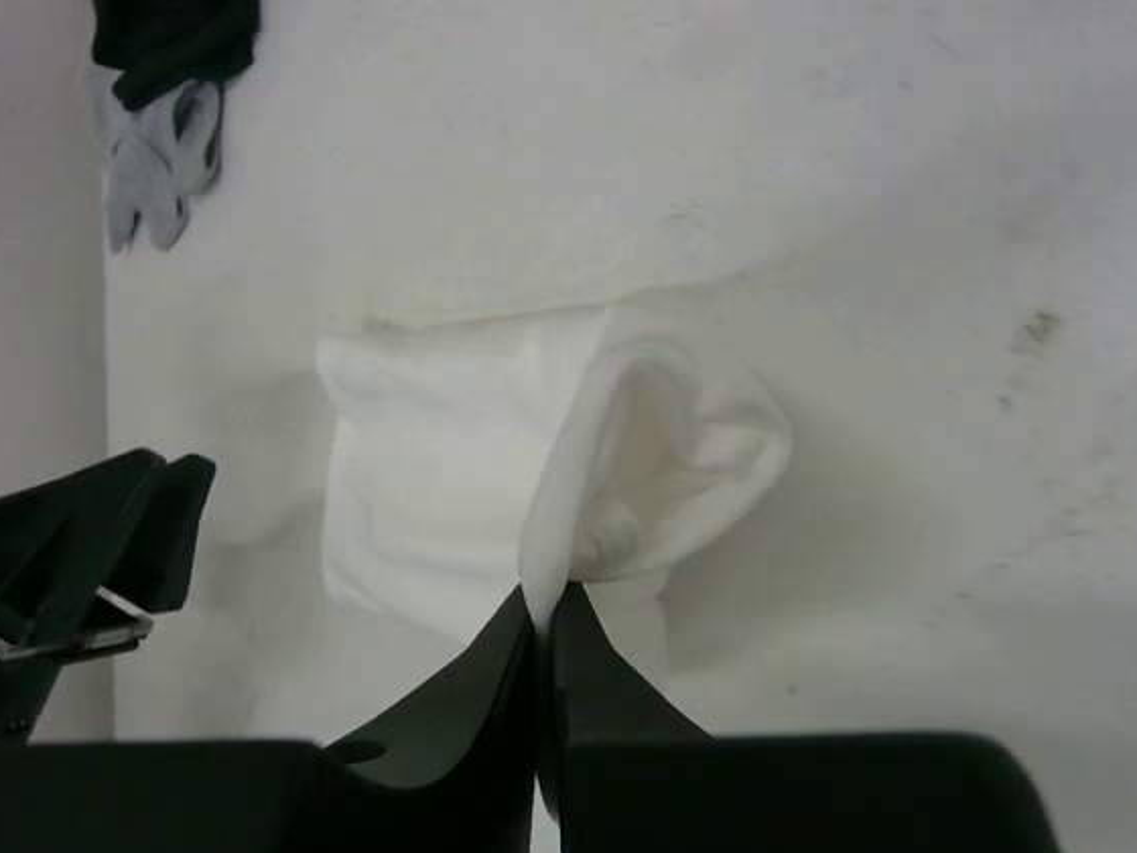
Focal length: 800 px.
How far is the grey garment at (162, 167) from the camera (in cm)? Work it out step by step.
Physical size ≈ 9.8 cm
Endpoints: (157, 99), (168, 249)
Apparent size = √((168 − 157)² + (249 − 99)²) = 150 px
Depth = focal length × physical size / apparent size = 800 × 9.8 / 150 = 52.3 cm
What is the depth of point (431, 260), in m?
0.354
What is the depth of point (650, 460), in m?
0.190
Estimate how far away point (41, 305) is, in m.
0.711
